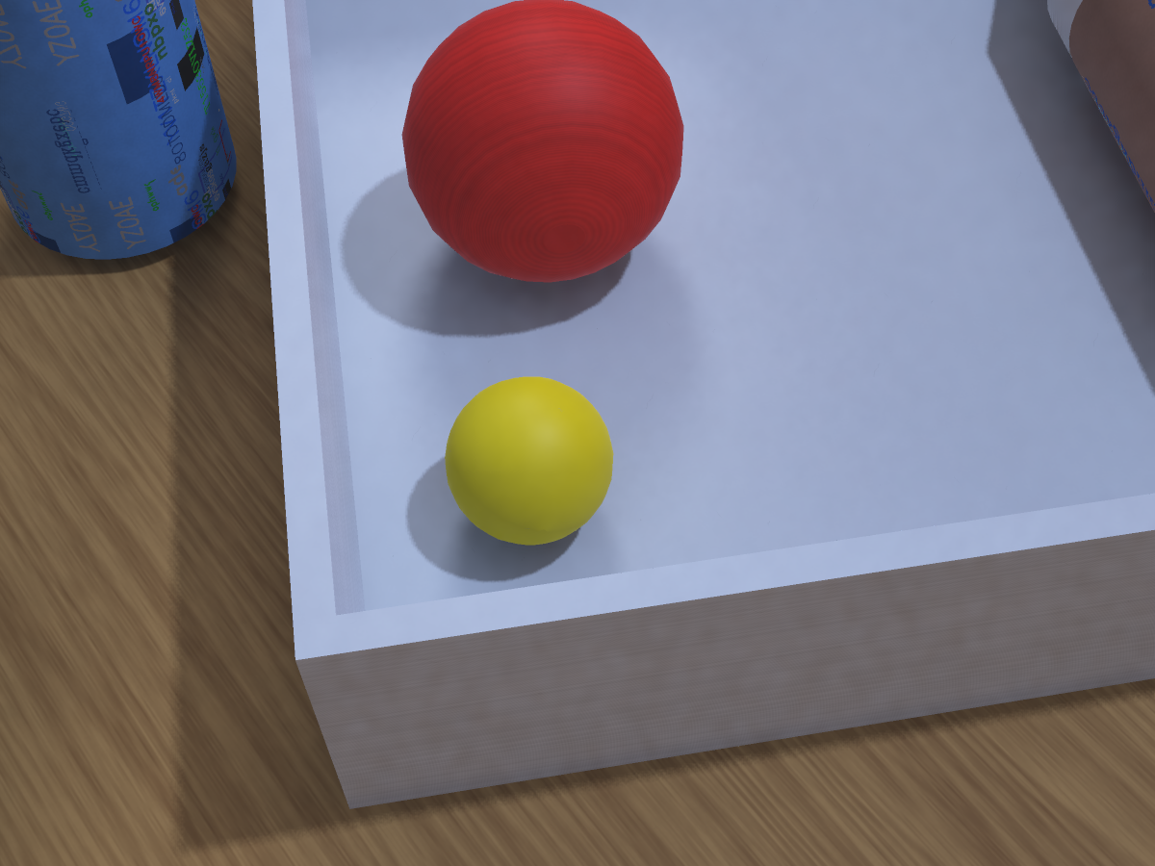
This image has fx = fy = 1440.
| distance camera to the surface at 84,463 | 36.8 centimetres |
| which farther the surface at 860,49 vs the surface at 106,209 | The surface at 860,49 |
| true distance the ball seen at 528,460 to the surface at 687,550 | 5.3 centimetres |
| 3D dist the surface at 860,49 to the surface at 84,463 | 26.5 centimetres |
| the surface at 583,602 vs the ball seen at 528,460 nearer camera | The surface at 583,602 |
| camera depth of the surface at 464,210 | 35.5 centimetres |
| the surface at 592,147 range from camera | 34.5 centimetres |
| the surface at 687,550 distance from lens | 35.0 centimetres |
